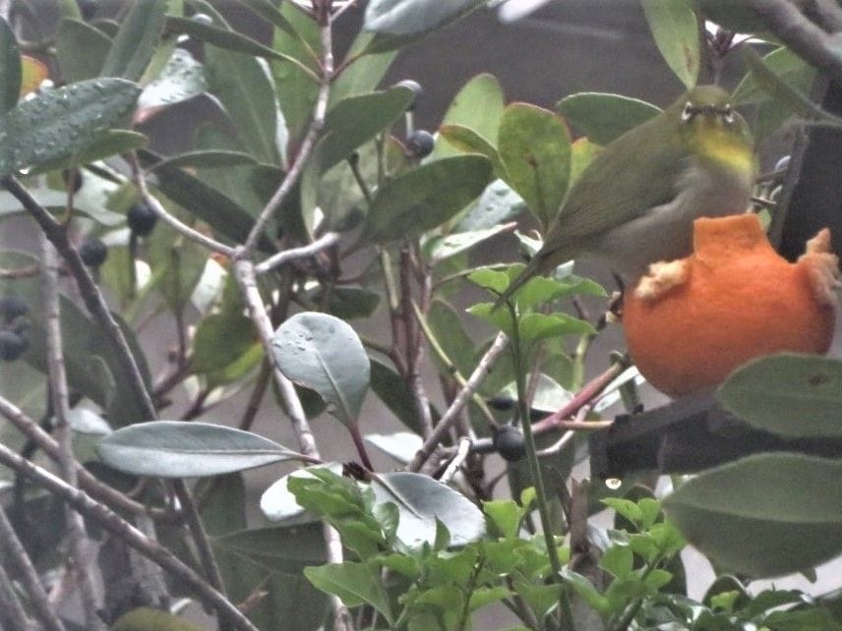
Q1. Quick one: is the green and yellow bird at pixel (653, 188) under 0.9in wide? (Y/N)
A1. N.

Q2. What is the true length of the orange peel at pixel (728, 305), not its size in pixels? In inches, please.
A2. 2.8in.

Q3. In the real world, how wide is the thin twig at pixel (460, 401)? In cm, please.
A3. 0.5cm.

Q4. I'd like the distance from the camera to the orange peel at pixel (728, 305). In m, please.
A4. 0.560m.

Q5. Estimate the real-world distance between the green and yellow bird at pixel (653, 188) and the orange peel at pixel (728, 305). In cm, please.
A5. 6.6cm.

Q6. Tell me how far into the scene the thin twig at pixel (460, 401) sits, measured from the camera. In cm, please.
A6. 62.8cm.

